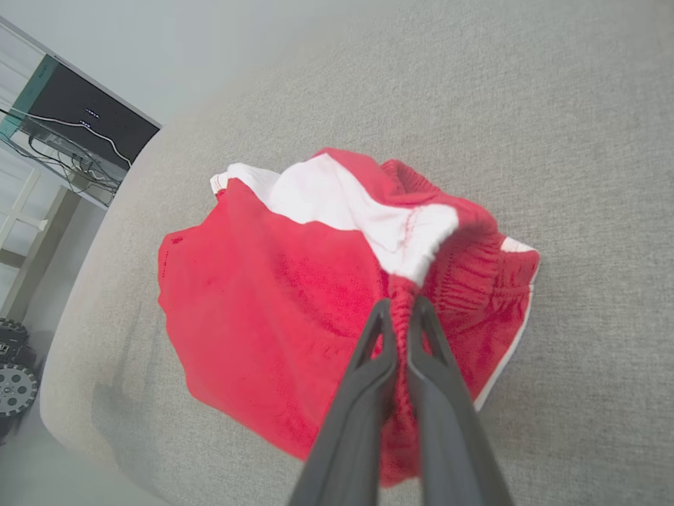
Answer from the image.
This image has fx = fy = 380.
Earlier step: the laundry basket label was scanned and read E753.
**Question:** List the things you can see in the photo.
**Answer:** A red and white piece of clothing, a grey fabric surface, gripper jaws, some cables, a dark panel and black wheel-like parts are in view.

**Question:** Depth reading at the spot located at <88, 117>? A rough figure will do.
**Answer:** Roughly 144 cm

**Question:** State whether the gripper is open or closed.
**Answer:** The gripper is mostly closed, with its jaws pinching the fabric.

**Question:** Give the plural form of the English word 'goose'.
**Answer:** Geese

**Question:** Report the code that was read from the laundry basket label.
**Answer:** The laundry basket label read E753.

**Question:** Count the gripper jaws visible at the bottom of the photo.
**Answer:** Two jaws

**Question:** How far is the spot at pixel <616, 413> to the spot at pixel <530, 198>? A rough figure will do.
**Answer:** Roughly 9 cm

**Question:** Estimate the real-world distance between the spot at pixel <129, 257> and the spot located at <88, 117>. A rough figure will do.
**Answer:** Roughly 124 cm

